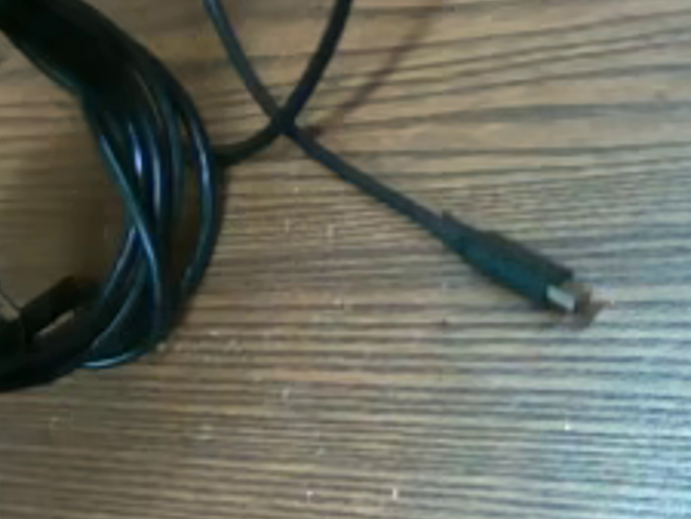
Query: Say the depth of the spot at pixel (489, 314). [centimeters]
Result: Roughly 23.4 cm from the viewpoint.
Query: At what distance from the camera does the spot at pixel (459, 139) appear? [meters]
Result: The camera is 0.252 m from the spot at pixel (459, 139).
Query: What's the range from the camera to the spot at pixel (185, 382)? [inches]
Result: That's 10.3 in.
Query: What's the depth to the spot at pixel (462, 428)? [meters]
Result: Maybe 0.228 m.
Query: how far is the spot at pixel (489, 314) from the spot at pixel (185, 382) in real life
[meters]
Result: Around 0.083 m.
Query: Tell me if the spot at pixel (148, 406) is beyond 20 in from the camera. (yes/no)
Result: No
